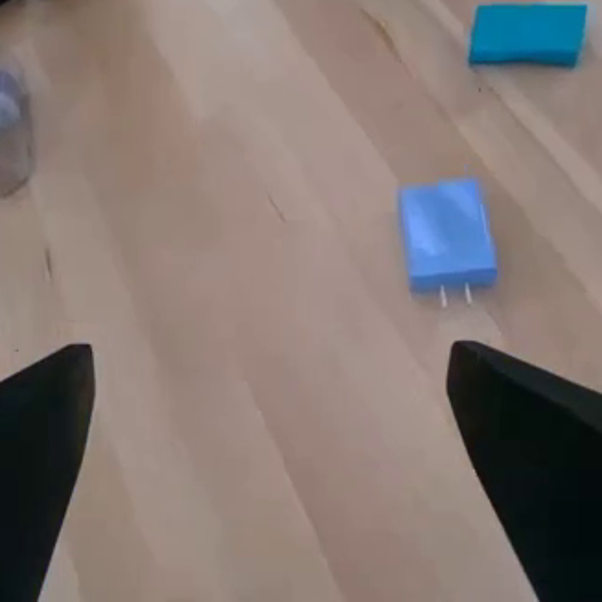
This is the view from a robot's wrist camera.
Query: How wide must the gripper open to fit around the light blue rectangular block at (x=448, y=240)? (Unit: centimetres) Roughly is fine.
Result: 4 centimetres, roughly.
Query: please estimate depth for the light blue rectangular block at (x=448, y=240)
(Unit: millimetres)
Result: Roughly 325 millimetres.
